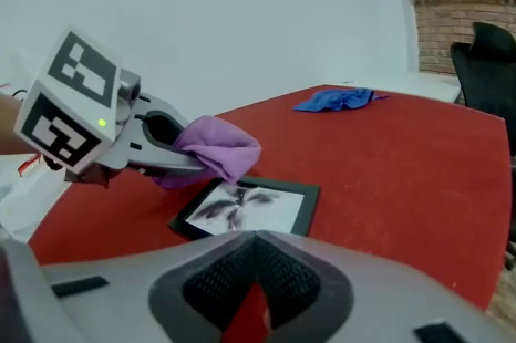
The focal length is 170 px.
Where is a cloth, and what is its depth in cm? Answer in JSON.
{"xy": [220, 145], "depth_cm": 20.3}
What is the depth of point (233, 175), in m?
0.191
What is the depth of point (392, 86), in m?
0.577
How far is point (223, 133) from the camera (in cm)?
20.2
